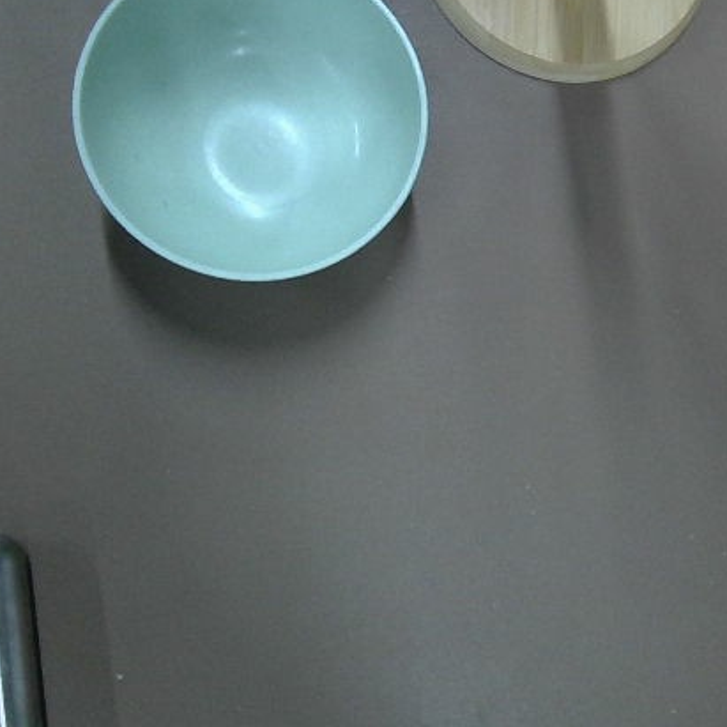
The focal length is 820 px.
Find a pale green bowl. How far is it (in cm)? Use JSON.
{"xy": [250, 115], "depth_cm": 36.1}
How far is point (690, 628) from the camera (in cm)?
38.1
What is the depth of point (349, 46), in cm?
34.5
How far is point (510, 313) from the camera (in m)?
0.38
